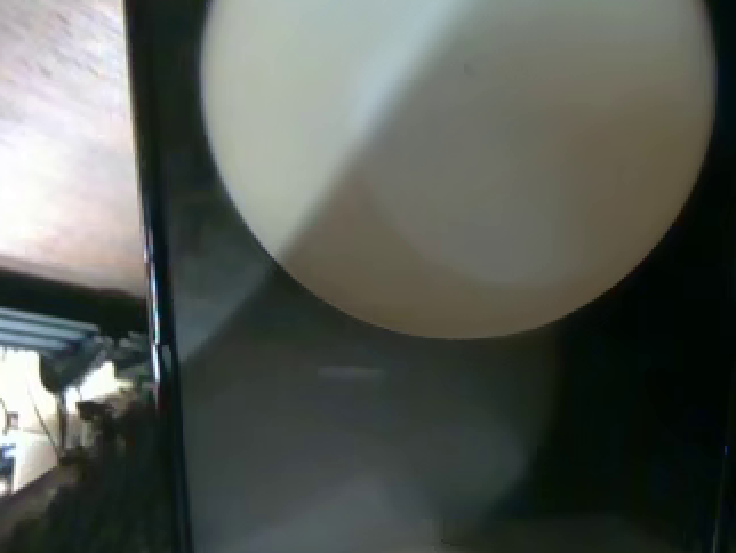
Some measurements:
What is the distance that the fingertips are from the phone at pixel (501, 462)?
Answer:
0.9 centimetres
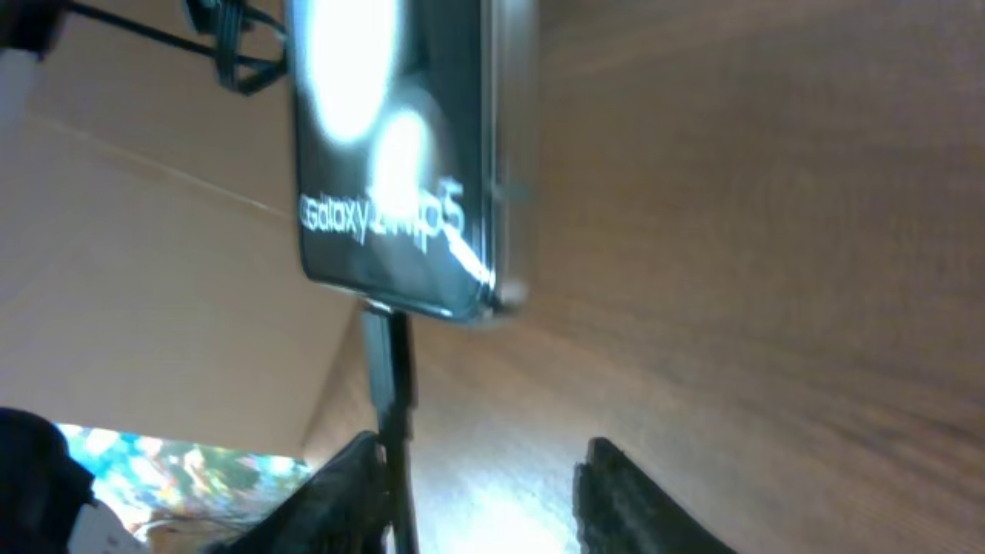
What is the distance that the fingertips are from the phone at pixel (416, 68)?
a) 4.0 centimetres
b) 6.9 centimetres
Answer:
b
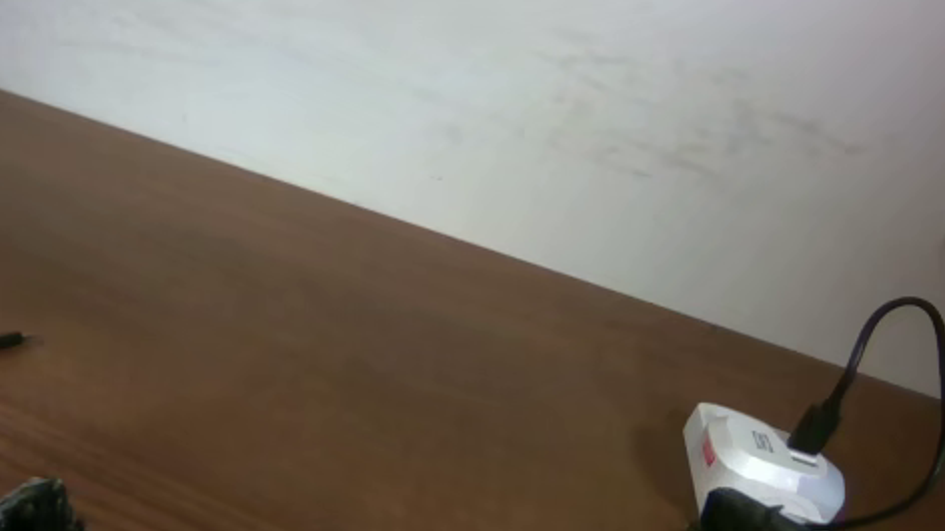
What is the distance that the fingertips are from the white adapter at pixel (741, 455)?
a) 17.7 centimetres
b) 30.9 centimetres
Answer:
b
